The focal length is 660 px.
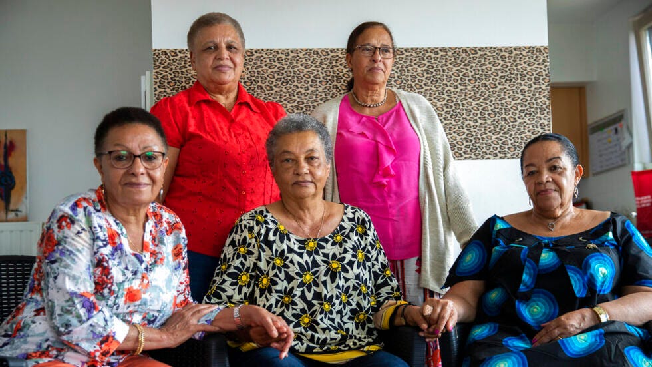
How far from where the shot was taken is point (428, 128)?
302 cm

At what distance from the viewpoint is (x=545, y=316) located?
2.35 m

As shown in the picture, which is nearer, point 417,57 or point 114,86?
point 417,57

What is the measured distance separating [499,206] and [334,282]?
1.95 metres

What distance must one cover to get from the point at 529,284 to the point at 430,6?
6.99ft

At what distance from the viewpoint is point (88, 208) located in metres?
1.95

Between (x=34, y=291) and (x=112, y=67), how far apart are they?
5528 mm

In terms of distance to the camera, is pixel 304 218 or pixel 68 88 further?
pixel 68 88

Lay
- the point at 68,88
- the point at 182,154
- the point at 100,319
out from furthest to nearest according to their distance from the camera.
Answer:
the point at 68,88
the point at 182,154
the point at 100,319

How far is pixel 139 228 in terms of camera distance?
2.11 m

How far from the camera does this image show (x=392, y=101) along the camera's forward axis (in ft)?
10.1

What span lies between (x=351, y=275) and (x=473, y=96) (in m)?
1.98

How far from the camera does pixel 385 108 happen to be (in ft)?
9.98

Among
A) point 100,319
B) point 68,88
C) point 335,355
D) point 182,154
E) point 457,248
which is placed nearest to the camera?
point 100,319

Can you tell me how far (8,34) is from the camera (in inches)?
274

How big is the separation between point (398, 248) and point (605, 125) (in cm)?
554

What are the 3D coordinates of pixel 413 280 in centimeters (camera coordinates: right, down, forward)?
(39, 43, 290)

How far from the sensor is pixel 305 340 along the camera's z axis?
7.25 ft

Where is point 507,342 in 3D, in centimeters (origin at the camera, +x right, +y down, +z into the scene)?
(62, 55, 226)

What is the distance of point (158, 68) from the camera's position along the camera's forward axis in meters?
3.70

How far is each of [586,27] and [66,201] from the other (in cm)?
741

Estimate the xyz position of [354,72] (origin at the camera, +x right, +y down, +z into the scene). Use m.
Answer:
(0.13, -0.51, 3.01)

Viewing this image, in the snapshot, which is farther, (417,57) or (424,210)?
(417,57)
